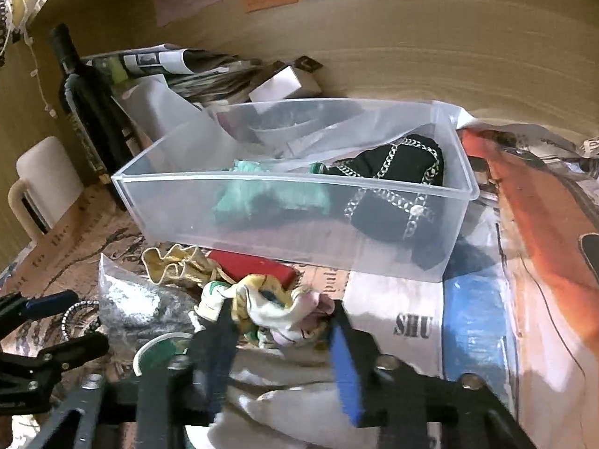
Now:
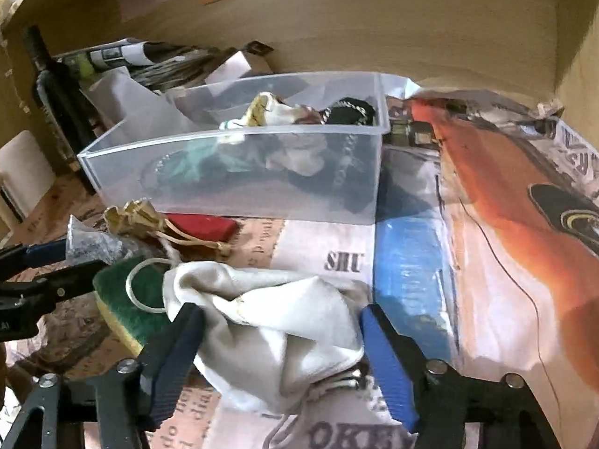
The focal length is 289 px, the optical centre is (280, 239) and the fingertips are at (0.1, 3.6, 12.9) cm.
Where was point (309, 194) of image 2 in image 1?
[373, 241]
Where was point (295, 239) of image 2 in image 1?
[362, 296]
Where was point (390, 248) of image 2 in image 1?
[458, 311]
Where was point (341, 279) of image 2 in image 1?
[411, 347]
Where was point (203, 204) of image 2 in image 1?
[255, 242]
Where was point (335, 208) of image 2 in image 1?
[402, 260]
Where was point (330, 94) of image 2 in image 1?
[385, 121]
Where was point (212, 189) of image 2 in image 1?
[264, 225]
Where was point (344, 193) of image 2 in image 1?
[411, 244]
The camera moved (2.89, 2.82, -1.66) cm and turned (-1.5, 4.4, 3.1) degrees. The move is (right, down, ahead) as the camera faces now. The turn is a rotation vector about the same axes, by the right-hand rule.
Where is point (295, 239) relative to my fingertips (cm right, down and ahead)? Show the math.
Same point in image 1: (362, 296)
Lens distortion: small
Corrected for the turn = (362, 296) rotated by (1.5, -4.4, -3.1) degrees = (341, 283)
Parallax in x = 341 - 295 = 46 px
Pixels from centre = 341 - 280 = 61 px
Depth = (focal length × move right - pixels from centre × move ahead) / parallax = (289 × 2.89 - 61 × (-1.66)) / 46 = (835.21 - (-101.26)) / 46 = 936.47 / 46 = 20.4 cm
Right of the camera = (x - centre x) × depth / focal length = (295 - 280) × 20.4 / 289 = 1.1 cm
Down from the camera = (y - centre y) × depth / focal length = (239 - 239) × 20.4 / 289 = 0.0 cm
From the fingertips = (right, down, depth) - fingertips = (1.1, 0.0, 20.4) - (0.1, 3.6, 12.9) = (1.0, -3.6, 7.5) cm
Would closing now pinch that exact spot? no
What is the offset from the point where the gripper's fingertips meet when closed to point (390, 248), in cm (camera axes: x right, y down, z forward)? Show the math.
Same point in image 1: (458, 311)
Lens distortion: too large to triangulate
Depth ≈ 17.3 cm
Right of the camera ≈ 6.9 cm
Down from the camera ≈ 0.6 cm
From the fingertips = (right, down, depth) - fingertips = (6.9, 0.6, 17.3) - (0.1, 3.6, 12.9) = (6.8, -3.0, 4.4) cm
Would closing now pinch that exact spot? no
